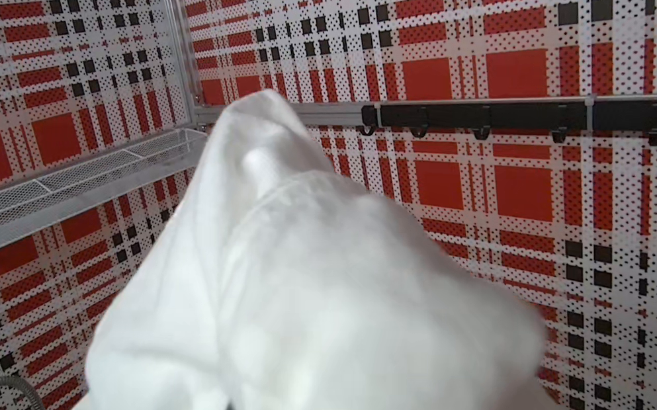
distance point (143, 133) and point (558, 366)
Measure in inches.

31.0 inches.

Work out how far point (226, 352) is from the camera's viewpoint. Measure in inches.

3.2 inches.

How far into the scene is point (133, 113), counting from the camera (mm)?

826 millimeters.

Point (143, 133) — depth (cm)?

84.8 centimeters.

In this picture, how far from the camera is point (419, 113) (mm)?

608 millimeters.

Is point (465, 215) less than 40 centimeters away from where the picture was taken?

No.

